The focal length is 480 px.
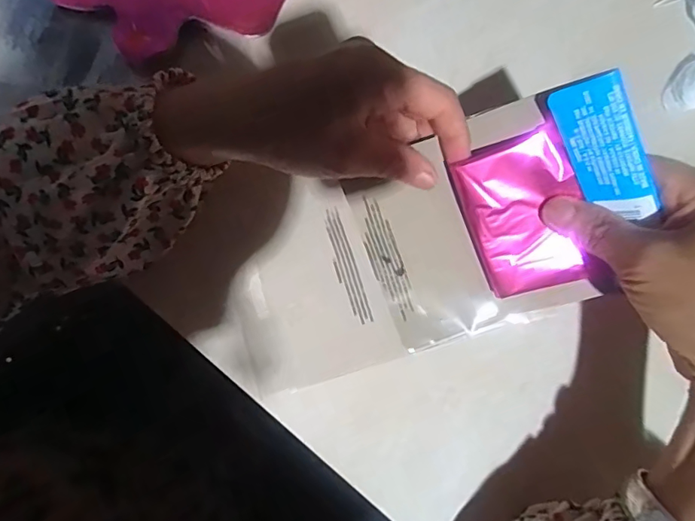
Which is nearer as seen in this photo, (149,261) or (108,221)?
(108,221)

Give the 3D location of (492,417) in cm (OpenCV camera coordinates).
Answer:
(8.2, 8.9, 28.7)

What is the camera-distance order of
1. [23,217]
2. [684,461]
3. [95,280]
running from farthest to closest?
1. [95,280]
2. [23,217]
3. [684,461]

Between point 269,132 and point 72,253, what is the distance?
0.13m

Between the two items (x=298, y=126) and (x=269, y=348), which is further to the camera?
(x=269, y=348)

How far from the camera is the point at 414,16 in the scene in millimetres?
337

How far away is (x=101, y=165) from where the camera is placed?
227 millimetres

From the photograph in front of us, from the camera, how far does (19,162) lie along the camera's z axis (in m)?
0.23

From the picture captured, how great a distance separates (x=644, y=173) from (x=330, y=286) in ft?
0.56

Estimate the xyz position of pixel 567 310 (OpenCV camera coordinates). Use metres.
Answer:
(0.132, 0.030, 0.302)

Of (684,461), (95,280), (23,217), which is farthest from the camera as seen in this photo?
(95,280)

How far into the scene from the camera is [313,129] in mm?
224

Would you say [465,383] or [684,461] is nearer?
[684,461]

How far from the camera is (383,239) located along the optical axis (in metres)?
0.29

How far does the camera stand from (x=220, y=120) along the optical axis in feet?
0.73

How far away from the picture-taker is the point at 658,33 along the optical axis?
0.35m

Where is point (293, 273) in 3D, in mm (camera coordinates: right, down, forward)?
(-34, 8, 300)

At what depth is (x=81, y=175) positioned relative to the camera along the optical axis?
22.6 centimetres

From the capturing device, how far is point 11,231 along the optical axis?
24.1 centimetres

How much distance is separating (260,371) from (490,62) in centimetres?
26.5

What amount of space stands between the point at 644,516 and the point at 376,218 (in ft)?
0.61

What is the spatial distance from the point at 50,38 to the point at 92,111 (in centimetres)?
15.5

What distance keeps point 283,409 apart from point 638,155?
0.22 m
